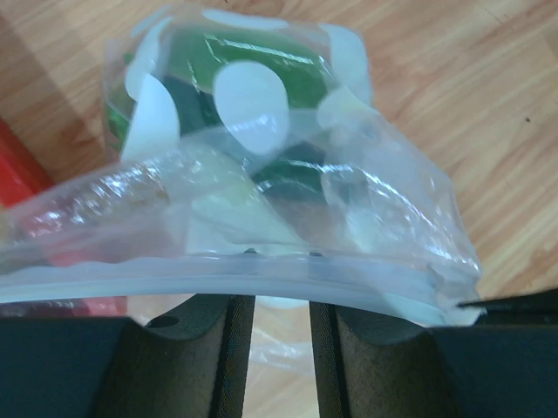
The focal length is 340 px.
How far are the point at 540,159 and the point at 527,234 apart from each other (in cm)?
6.5

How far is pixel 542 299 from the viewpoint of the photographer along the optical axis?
5.10 inches

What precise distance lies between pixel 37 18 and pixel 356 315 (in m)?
0.260

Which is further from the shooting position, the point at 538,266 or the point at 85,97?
the point at 538,266

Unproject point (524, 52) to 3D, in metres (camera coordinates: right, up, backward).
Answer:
(0.197, 0.131, -0.276)

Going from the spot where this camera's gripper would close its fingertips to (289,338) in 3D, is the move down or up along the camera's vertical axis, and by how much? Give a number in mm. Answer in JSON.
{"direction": "down", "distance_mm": 77}

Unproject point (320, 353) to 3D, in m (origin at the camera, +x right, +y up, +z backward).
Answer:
(0.010, -0.041, -0.098)

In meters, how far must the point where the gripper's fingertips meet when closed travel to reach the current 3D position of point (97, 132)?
0.160

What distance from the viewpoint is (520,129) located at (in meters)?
0.282

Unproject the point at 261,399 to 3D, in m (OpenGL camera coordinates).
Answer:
(-0.018, -0.145, -0.260)

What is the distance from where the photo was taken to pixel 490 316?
14.5 cm

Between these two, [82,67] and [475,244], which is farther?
[475,244]

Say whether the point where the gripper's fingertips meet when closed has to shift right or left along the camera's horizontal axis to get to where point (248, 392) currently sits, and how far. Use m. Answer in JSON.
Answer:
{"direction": "left", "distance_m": 0.027}

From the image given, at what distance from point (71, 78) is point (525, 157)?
1.148 ft

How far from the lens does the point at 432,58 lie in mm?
262

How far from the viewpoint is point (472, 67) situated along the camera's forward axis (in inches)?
10.58

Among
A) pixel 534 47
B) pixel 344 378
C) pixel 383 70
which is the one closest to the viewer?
pixel 344 378

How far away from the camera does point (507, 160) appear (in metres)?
0.282

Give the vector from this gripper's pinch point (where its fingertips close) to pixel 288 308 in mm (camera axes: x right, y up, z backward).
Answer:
(4, -53, -108)

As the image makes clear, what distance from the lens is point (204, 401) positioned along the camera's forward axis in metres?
0.063

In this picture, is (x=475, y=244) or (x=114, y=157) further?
(x=475, y=244)

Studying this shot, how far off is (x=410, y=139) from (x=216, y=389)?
246mm

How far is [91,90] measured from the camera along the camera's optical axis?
0.721 feet

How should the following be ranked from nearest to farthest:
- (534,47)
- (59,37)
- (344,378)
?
(344,378)
(59,37)
(534,47)

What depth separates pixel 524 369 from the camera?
31mm

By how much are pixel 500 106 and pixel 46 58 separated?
335 mm

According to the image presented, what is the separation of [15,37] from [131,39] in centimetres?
6.9
